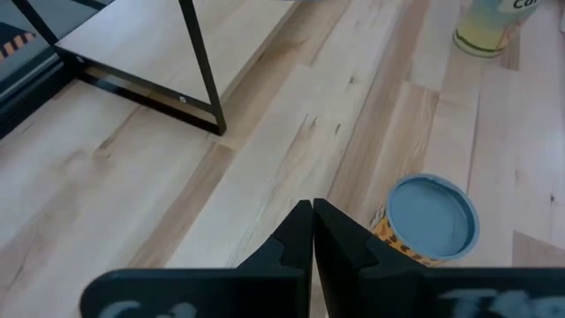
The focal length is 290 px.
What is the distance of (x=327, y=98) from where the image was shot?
331 millimetres

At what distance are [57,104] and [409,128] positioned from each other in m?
0.391

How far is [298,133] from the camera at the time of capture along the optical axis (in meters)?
0.305

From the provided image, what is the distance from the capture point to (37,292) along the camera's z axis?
0.220 meters

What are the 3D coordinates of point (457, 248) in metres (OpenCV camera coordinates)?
(0.117, 0.059, 0.193)

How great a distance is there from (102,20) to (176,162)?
7.60 inches

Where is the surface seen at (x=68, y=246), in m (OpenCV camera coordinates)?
(-0.183, 0.072, 0.238)

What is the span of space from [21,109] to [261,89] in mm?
256

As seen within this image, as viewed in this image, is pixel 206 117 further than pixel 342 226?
Yes

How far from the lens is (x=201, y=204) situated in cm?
26.1

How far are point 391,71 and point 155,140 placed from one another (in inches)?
11.34

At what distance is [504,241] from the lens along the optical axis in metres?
0.249

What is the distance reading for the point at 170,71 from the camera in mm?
283

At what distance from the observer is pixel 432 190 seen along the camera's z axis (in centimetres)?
21.5

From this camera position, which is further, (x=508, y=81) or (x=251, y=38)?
(x=508, y=81)

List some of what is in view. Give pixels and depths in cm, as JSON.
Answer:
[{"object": "blue-topped can", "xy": [433, 219], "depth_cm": 20.6}]

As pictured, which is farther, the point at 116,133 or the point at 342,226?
the point at 116,133

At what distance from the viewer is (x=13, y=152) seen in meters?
0.284
